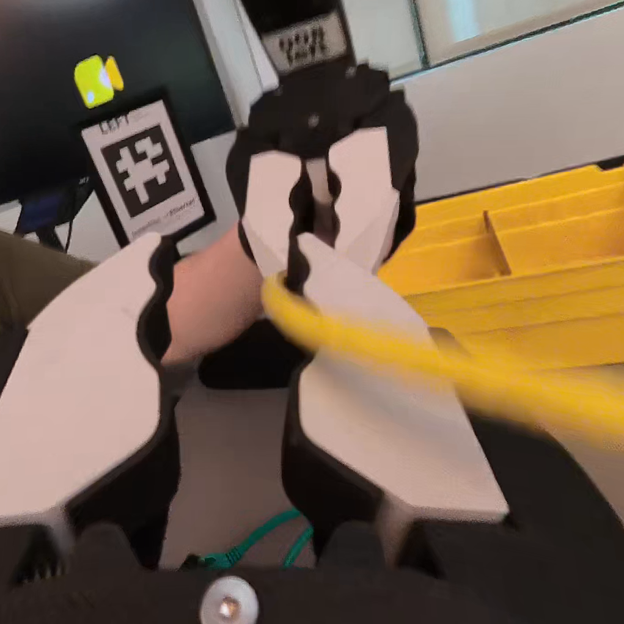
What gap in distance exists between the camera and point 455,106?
270.7cm

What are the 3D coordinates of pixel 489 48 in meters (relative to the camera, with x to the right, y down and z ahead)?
(0.880, -1.362, 2.559)

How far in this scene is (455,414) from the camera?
0.083m

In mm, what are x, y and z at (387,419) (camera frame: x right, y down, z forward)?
(11, 16, 80)

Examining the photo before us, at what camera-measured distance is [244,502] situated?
41.7 centimetres

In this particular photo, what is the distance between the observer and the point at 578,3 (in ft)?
8.074

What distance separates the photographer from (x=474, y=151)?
2806mm

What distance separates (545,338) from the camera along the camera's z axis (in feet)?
1.443

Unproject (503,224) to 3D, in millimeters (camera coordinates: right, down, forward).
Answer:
(209, -104, 591)

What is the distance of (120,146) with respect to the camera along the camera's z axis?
2.945 feet

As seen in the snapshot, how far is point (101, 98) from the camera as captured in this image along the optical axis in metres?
1.504

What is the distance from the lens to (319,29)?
9.31 inches
